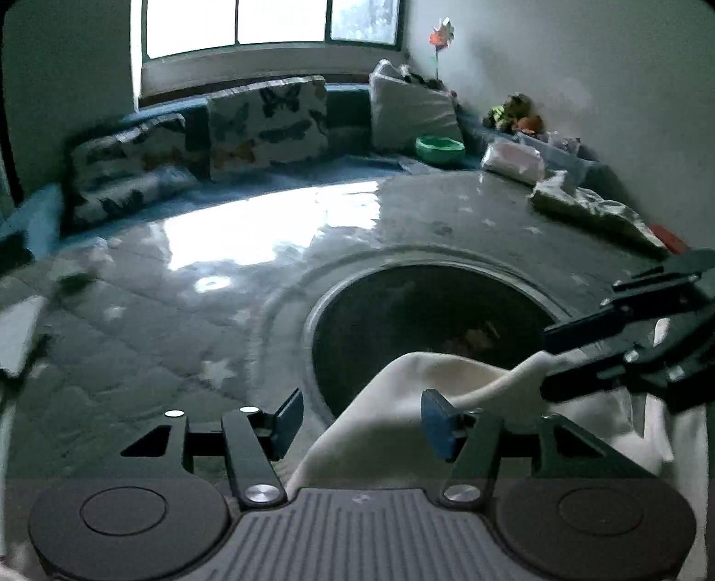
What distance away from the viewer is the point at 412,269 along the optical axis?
346 millimetres

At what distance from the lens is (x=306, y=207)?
44.3 cm

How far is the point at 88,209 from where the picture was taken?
1076 millimetres

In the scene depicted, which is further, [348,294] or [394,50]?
[394,50]

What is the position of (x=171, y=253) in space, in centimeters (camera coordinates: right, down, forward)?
(-21.0, -4.5, 34.8)

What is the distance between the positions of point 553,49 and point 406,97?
0.977 metres

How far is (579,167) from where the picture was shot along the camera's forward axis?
1353mm

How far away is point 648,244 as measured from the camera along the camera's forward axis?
0.452 m

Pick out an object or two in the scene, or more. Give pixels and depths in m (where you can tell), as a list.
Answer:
- white garment [397,403]
- dark round inset [429,311]: 0.299 m
- green bowl [440,147]: 1.625 m
- round table [176,334]: 0.253 m

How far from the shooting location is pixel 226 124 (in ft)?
4.766

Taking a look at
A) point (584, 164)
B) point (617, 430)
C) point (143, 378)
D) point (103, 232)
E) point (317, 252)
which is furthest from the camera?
point (584, 164)

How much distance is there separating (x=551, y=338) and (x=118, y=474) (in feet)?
0.723

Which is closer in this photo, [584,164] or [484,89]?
[584,164]

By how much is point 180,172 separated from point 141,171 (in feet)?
0.637

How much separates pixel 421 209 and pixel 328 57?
244.1 centimetres

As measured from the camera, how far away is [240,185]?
4.447ft

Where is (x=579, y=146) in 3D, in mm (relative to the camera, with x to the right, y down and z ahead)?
(1133, -765, 1384)

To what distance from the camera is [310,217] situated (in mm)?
423
